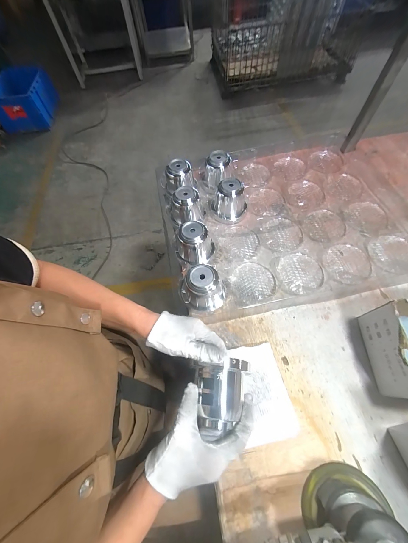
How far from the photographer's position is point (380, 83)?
525mm

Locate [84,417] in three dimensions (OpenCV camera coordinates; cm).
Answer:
(-11.6, 14.1, 20.4)

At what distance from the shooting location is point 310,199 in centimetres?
56.1

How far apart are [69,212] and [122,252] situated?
701 millimetres

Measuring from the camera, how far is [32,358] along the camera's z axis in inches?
7.28

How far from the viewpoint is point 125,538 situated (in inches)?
9.11

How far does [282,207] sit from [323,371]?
38.5cm

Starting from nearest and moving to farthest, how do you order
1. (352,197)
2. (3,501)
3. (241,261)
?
1. (3,501)
2. (241,261)
3. (352,197)

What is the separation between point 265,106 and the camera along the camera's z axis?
2067mm

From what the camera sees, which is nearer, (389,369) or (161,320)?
(161,320)

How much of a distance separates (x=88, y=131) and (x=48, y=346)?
2637mm

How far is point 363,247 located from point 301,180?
242mm

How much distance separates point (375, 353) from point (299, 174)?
473 millimetres

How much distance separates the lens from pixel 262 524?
30.4cm

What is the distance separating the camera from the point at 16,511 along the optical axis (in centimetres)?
14.2

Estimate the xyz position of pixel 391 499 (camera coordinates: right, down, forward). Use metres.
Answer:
(0.266, 0.324, 0.313)

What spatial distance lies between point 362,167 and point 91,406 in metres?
0.798

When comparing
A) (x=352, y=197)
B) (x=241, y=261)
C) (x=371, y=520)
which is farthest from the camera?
(x=352, y=197)

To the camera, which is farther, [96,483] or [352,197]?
[352,197]

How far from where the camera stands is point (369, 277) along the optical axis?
466 millimetres

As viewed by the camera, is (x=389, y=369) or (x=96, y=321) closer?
(x=96, y=321)

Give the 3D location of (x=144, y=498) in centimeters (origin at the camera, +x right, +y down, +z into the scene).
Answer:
(-6.9, 26.1, 24.5)

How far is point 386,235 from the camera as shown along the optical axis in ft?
1.664
